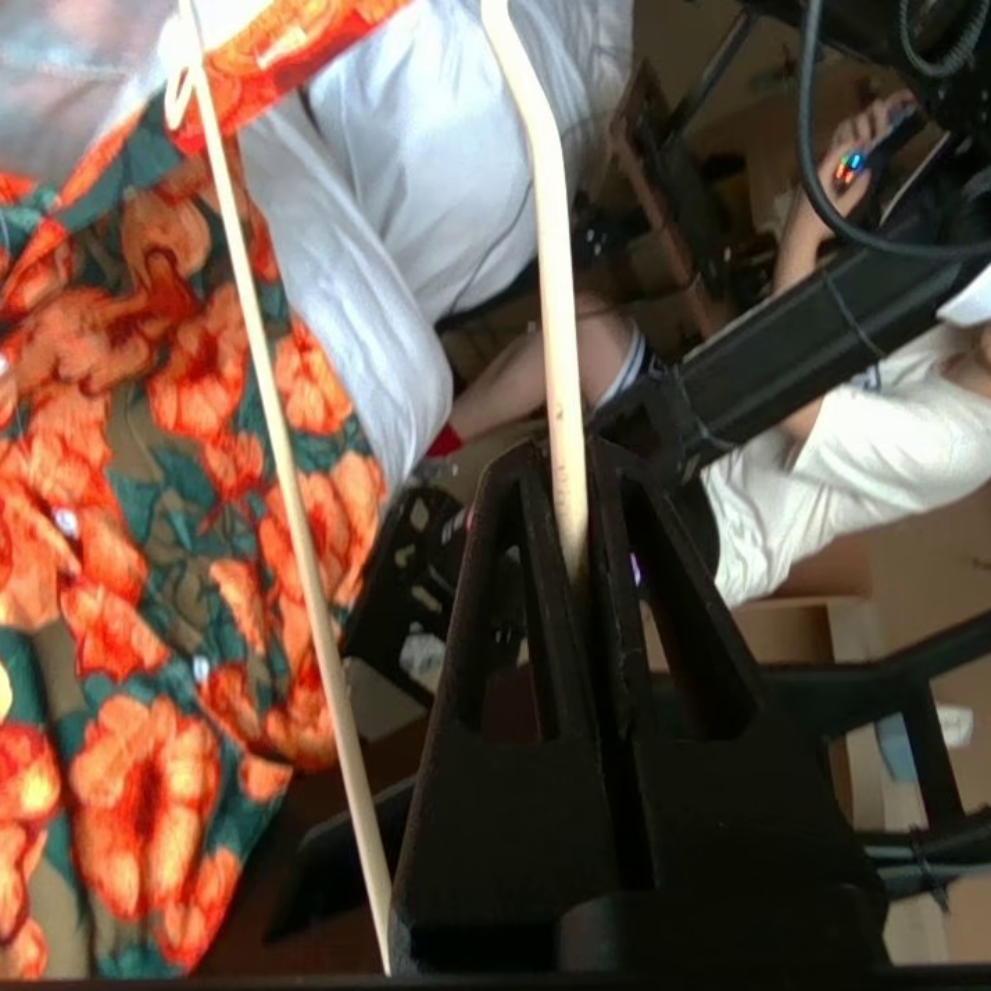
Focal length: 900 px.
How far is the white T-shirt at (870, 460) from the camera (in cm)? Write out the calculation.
Actual span: about 44.2 cm
Edges: (719, 553), (977, 395)
Span in the image = sqrt((977 - 719)^2 + (553 - 395)^2) = 303 px
Distance from the camera = focal length * actual span / span in the image = 900 * 44.2 / 303 = 131.3 cm
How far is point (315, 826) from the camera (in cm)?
47.7
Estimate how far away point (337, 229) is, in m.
0.784
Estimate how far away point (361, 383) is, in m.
0.727
